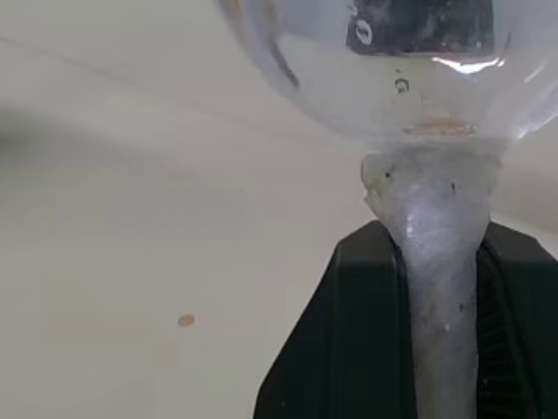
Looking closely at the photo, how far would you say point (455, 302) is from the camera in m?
0.078

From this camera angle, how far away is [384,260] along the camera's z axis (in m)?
0.078

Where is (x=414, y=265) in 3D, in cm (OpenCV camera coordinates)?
(1.6, 0.7, 7.9)

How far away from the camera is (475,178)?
7.9cm

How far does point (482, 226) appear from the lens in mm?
80

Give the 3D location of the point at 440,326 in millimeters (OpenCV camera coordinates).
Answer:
(19, 14, 78)

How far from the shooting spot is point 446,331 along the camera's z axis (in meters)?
0.078

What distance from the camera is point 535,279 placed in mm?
73

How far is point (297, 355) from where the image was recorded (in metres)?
0.067

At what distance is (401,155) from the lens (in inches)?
3.12

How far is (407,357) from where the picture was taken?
65 millimetres

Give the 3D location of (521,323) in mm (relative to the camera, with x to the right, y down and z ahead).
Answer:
(25, 12, 67)
